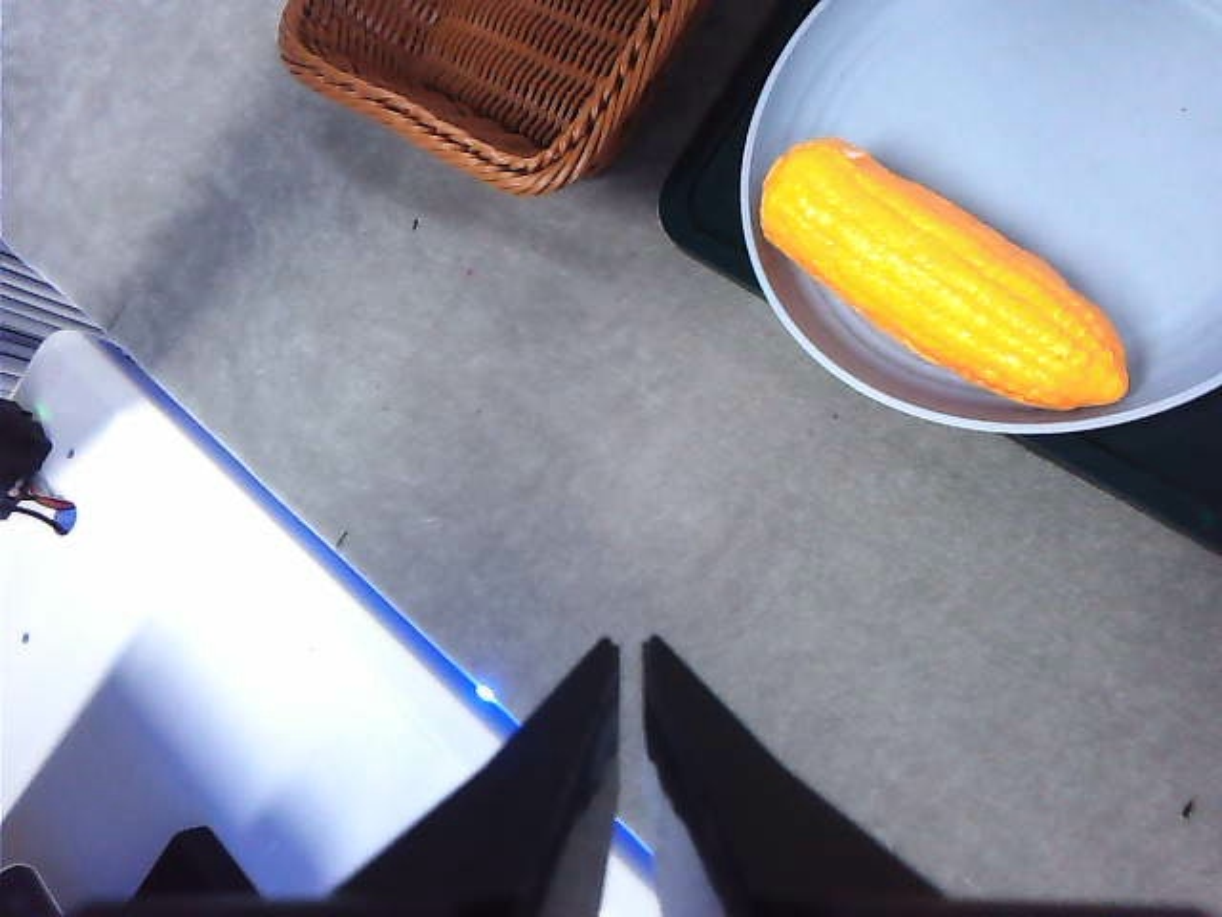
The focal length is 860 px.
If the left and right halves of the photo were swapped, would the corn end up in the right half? no
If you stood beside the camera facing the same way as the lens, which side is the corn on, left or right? right
